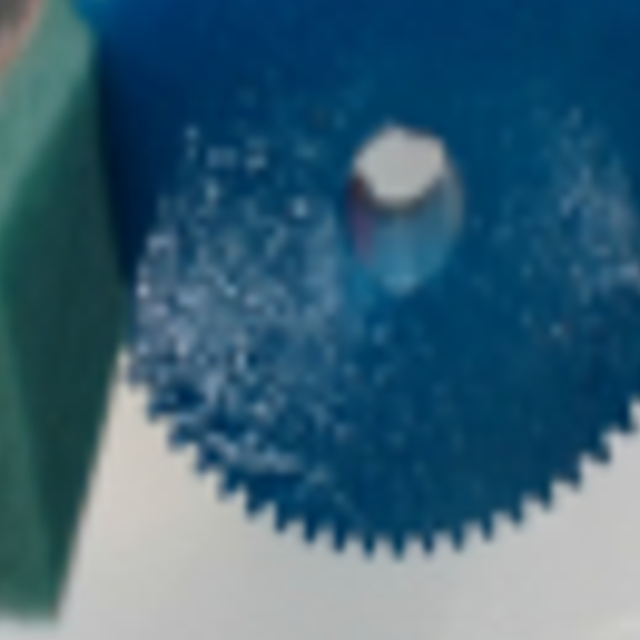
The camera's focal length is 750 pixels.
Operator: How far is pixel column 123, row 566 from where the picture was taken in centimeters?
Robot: Somewhere near 30.6 centimeters.
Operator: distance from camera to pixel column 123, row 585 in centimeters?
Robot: Roughly 30.9 centimeters.
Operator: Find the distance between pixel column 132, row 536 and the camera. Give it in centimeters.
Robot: About 30.3 centimeters.
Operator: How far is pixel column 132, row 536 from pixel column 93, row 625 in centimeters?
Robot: Roughly 5.2 centimeters.
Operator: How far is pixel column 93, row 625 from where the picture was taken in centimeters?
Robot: Approximately 31.4 centimeters.
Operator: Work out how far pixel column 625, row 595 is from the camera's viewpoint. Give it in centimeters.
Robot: 32.7 centimeters.
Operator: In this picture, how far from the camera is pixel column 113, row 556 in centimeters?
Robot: About 30.4 centimeters.
